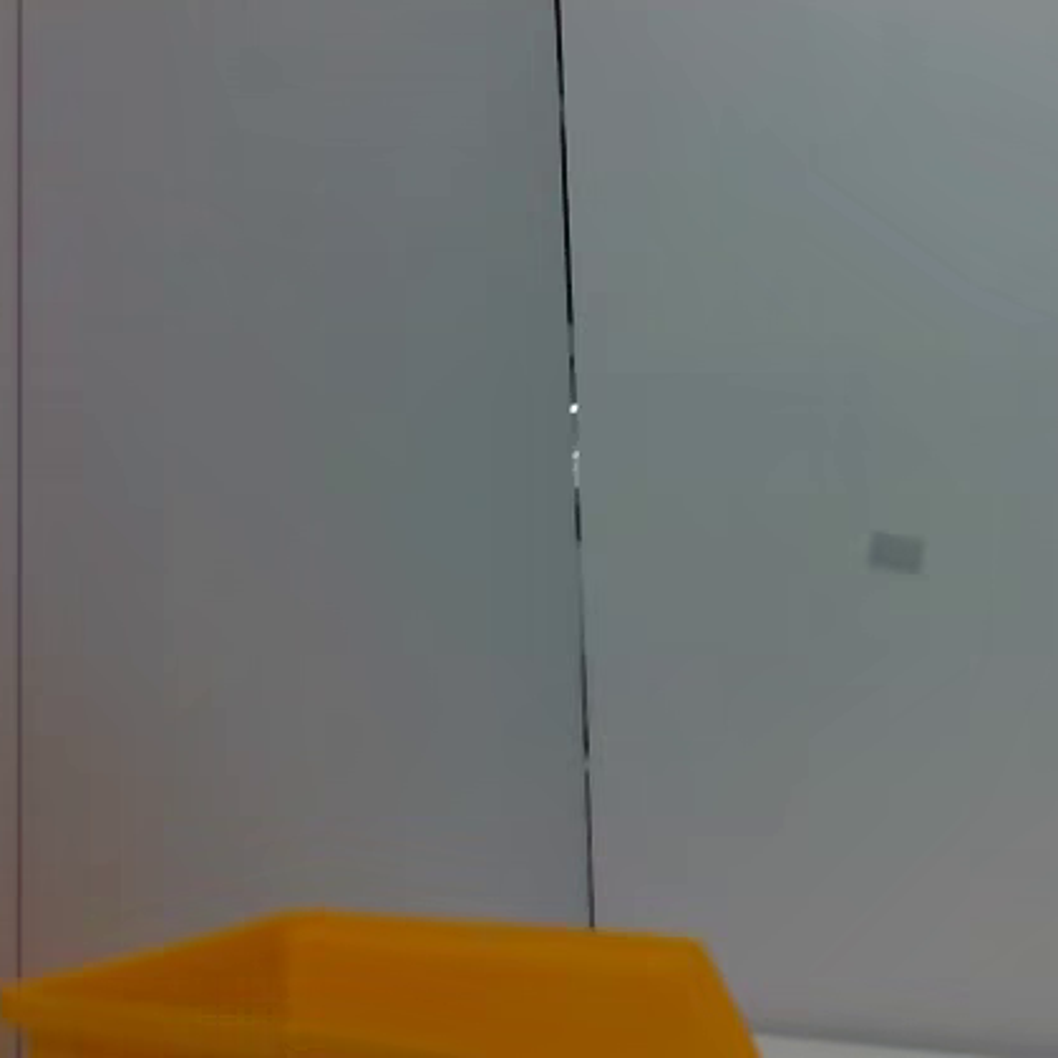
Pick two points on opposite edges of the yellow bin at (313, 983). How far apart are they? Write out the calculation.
Real span ≈ 22.6 cm
Edge pixels: (21, 984), (721, 984)
Span in pixels = 721 - 21 = 700 px
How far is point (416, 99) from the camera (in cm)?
84.3
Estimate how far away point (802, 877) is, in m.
0.87
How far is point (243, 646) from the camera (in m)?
0.68
